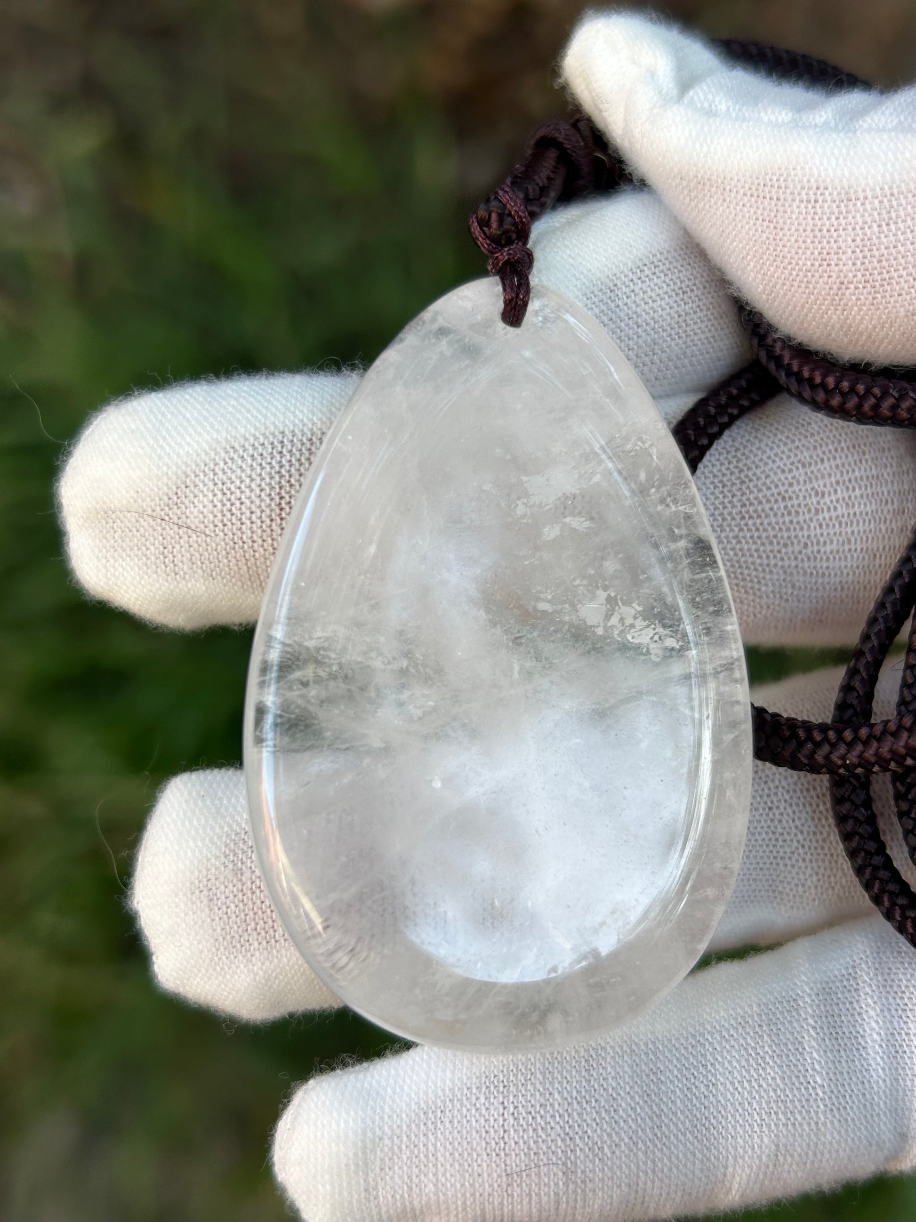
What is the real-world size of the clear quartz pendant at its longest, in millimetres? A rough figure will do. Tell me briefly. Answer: Roughly 60 mm at its longest.
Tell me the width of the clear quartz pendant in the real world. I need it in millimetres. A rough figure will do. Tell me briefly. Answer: roughly 39 mm
